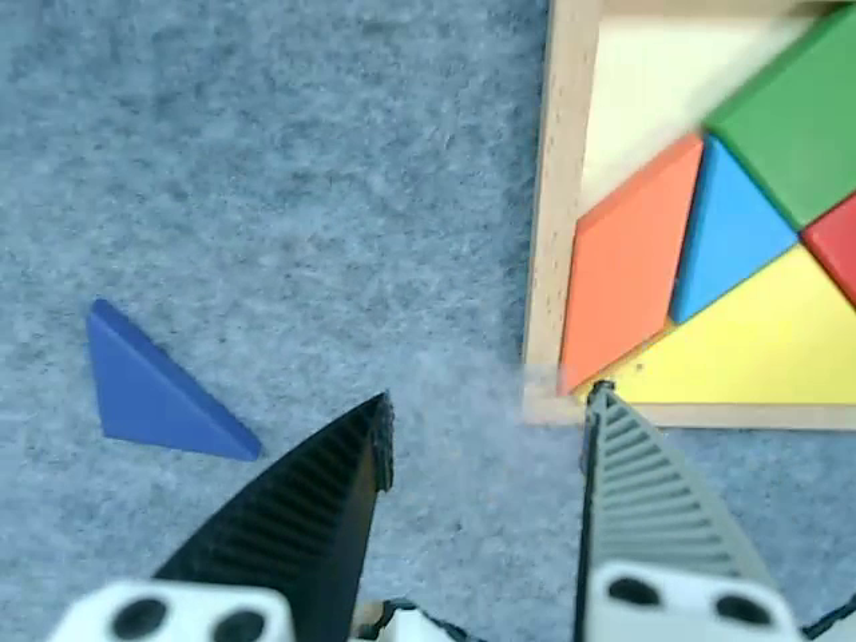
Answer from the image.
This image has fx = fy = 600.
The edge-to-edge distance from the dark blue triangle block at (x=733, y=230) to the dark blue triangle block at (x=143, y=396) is 12.8 centimetres.
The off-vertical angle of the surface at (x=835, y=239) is 87 degrees.
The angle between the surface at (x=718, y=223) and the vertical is 89 degrees.
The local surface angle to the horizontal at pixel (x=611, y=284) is 3 degrees.
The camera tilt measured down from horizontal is 61 degrees.
